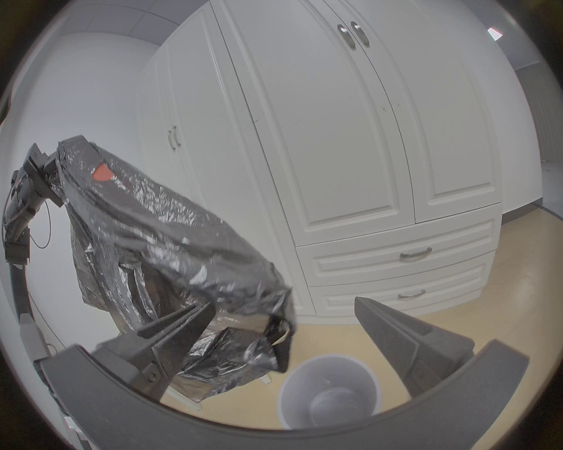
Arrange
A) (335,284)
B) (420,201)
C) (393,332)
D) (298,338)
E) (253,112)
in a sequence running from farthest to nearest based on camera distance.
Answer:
(298,338), (335,284), (253,112), (420,201), (393,332)

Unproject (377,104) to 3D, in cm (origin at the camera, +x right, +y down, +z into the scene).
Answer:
(25.4, -32.2, 29.6)

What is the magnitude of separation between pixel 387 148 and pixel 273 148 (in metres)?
0.328

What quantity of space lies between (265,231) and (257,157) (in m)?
0.259

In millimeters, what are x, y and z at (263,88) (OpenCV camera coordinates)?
(-59, -429, 374)

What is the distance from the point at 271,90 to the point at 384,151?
1.238 feet

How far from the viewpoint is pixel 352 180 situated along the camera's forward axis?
39.6 centimetres

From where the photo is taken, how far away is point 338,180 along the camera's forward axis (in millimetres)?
410

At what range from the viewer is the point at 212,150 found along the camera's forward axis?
1.679 feet

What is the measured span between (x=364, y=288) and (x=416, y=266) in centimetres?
19.9

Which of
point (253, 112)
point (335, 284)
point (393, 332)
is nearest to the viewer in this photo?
point (393, 332)

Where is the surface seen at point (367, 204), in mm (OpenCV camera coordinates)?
(248, -58, 402)

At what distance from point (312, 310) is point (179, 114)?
107.0 centimetres

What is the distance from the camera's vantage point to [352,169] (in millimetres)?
385

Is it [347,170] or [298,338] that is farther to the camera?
[298,338]

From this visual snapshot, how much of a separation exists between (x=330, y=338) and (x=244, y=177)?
0.748 m

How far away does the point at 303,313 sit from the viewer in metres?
0.640

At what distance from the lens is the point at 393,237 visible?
40.0 cm

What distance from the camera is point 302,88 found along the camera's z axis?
1.128ft

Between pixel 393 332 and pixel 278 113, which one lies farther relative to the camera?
pixel 278 113

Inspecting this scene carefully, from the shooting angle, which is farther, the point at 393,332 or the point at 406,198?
the point at 406,198

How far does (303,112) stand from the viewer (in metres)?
0.371

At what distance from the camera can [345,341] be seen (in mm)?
514
